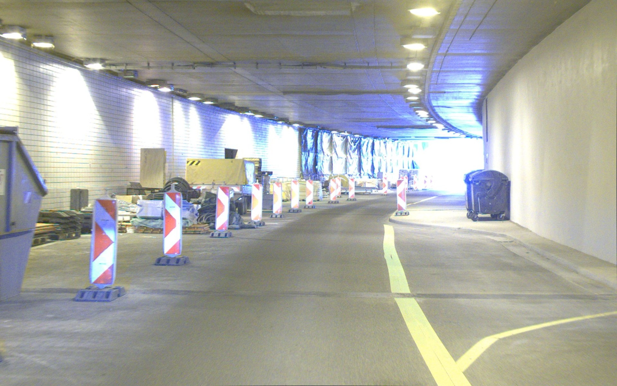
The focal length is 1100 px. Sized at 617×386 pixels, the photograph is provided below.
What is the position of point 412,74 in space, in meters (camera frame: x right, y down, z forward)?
(3.16, -3.38, 32.70)

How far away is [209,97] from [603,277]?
27.6 m

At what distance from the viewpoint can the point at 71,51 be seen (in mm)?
27616

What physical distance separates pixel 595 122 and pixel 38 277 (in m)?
9.89

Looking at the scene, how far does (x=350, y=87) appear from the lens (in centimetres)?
3819

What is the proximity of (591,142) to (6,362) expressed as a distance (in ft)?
44.3

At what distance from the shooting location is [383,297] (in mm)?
13705

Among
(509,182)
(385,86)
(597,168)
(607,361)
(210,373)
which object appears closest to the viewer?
(210,373)

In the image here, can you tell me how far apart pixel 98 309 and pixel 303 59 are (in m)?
17.3

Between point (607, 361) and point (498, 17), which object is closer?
point (607, 361)

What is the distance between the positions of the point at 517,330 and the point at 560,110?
13.1 metres

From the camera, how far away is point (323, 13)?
20106 millimetres

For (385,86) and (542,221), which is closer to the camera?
(542,221)

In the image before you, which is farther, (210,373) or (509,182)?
(509,182)

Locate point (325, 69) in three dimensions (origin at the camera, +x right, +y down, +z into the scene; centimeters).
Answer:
(50, -320, 2960)

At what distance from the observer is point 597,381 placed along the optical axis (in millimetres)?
8322

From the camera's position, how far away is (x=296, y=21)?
21.3 metres

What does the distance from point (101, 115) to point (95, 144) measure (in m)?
0.99

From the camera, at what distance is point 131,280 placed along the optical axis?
15322 mm

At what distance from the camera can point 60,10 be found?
20.3m

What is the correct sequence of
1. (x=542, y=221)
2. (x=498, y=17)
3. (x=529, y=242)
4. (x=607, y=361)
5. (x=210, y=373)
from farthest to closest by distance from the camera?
(x=542, y=221)
(x=529, y=242)
(x=498, y=17)
(x=607, y=361)
(x=210, y=373)

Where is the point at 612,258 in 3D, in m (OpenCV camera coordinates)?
(4.97, 1.12, 17.91)

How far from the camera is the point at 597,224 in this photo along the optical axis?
62.9ft
